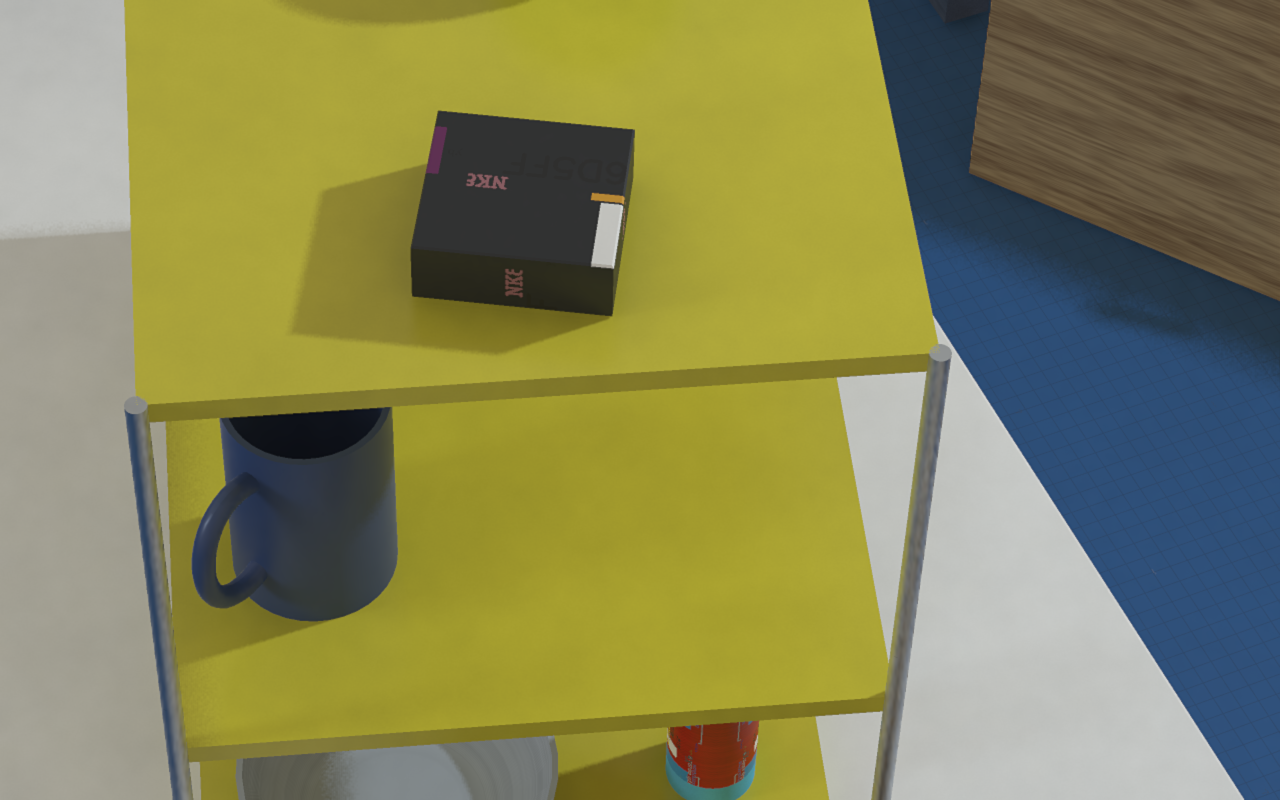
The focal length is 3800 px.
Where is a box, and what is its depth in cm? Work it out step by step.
Position in the image: (523, 213)
Edges: (420, 202), (625, 223)
Size in pixels = √((625 − 420)² + (223 − 202)²) = 206 px
Real size ≈ 7.8 cm
Depth = focal length × real size / size in pixels = 3800 × 7.8 / 206 = 143.9 cm
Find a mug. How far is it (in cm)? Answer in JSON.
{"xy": [303, 513], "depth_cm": 157.6}
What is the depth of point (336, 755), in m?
1.855
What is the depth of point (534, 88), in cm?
152.7
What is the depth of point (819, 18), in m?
1.557
